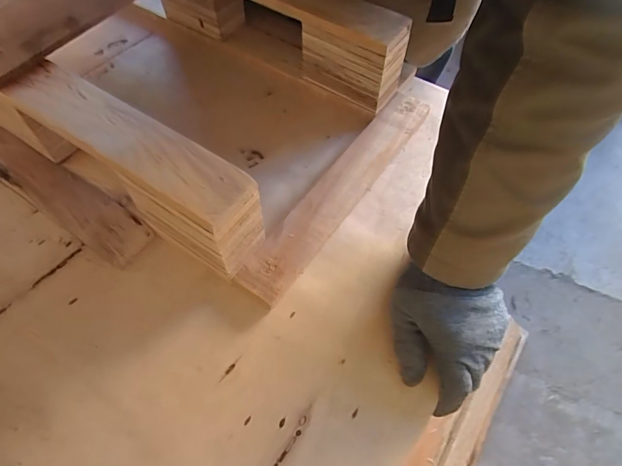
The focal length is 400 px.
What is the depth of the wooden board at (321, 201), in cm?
48.2
